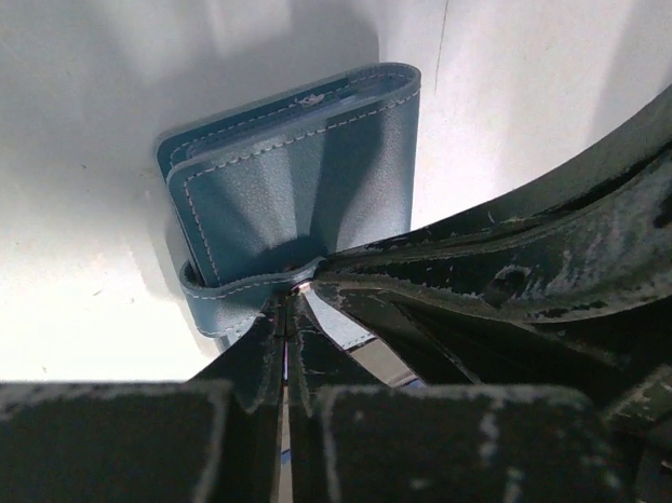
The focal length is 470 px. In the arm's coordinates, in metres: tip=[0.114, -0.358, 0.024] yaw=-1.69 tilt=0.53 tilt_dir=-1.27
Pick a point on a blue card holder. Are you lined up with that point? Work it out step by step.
Blue card holder: pixel (286, 173)
Going straight down, the gripper lands at: (262, 271)
Error right in the picture: about 0.000 m
Error up in the picture: about 0.046 m
Picture right, in the arm's axes = (cos(yaw), sin(yaw)) = (cos(-1.69), sin(-1.69)) = (-0.119, -0.993)
Picture up, in the arm's axes = (-sin(yaw), cos(yaw)) = (0.993, -0.119)
Move = error right * picture right + error up * picture up = 0.000 * (-0.119, -0.993) + 0.046 * (0.993, -0.119) = (0.046, -0.005) m
New position = tip + move = (0.114, -0.358) + (0.046, -0.005) = (0.160, -0.363) m
Distance to move = sqrt(0.046^2 + (-0.005)^2) = 0.046 m
Lined up (within 0.02 m)? 0.046 >= 0.02, so no
